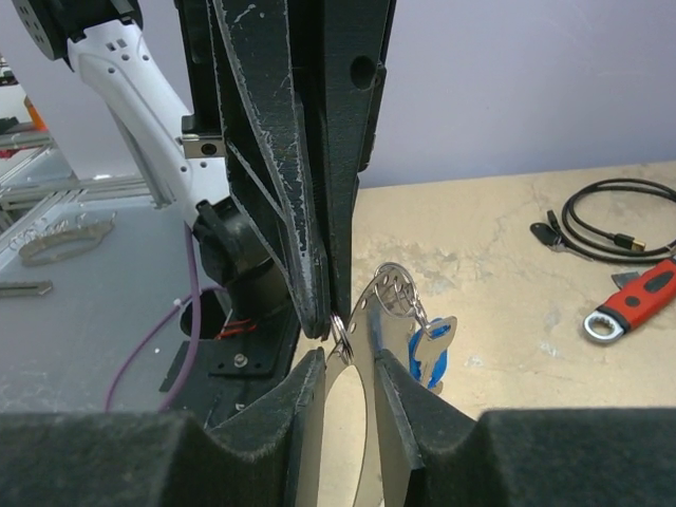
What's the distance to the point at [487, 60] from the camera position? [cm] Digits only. 60.4
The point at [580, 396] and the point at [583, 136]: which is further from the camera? point at [583, 136]
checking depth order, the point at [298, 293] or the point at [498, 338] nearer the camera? point at [298, 293]
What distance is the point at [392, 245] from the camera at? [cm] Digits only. 58.9
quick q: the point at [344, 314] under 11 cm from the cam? no
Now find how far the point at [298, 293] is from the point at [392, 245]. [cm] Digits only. 45.2
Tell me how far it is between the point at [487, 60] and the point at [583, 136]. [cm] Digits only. 17.9
